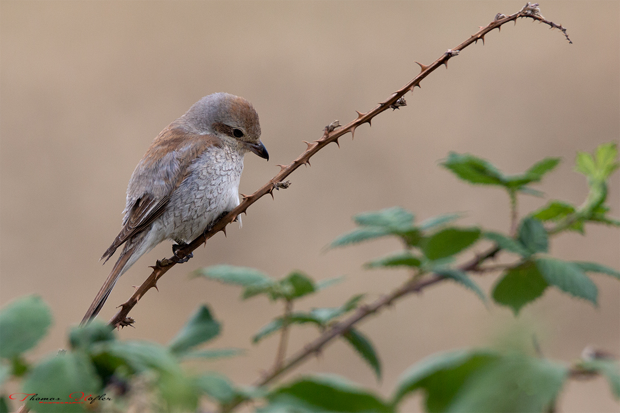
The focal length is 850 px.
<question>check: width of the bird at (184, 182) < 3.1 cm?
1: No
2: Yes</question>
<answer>1</answer>
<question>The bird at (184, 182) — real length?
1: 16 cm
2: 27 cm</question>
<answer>1</answer>
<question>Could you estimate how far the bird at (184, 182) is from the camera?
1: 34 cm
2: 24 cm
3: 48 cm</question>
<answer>3</answer>
